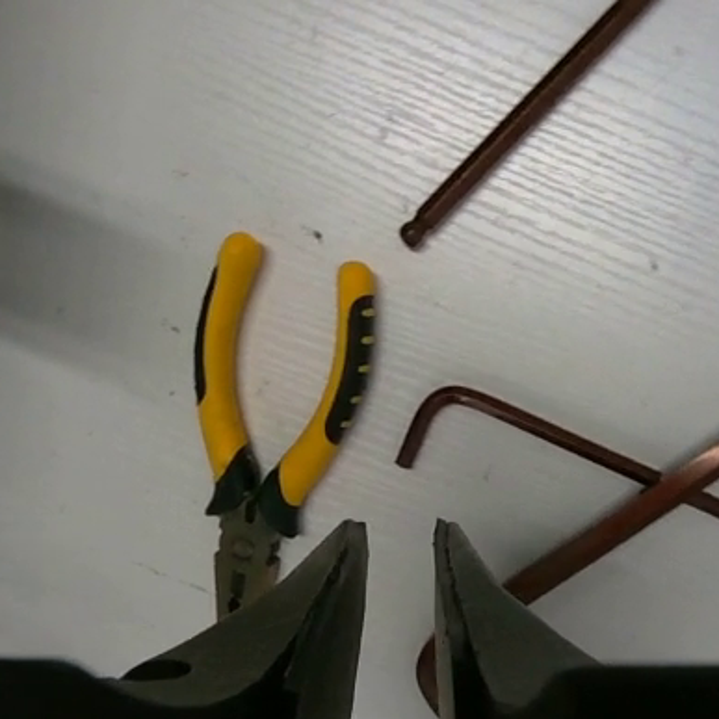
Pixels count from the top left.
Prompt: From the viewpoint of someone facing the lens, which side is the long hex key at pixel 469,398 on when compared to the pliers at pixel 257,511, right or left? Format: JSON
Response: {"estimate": "left"}

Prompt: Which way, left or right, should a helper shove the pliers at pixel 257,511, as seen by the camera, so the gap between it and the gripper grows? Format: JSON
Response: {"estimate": "left"}

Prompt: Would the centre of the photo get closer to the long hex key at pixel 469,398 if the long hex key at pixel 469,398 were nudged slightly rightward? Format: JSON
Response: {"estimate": "no"}

